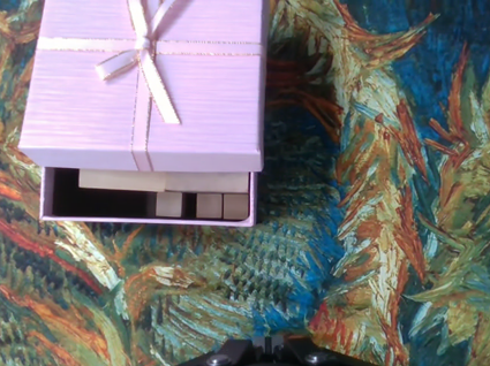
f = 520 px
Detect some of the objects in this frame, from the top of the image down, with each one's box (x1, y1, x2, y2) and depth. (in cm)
- pink gift box: [20, 0, 269, 173], 33.9 cm
- wooden block: [78, 169, 166, 192], 35.4 cm
- wooden block: [165, 173, 250, 193], 36.4 cm
- wooden block: [156, 192, 183, 218], 39.5 cm
- wooden block: [224, 193, 250, 220], 39.7 cm
- wooden block: [196, 193, 223, 219], 39.8 cm

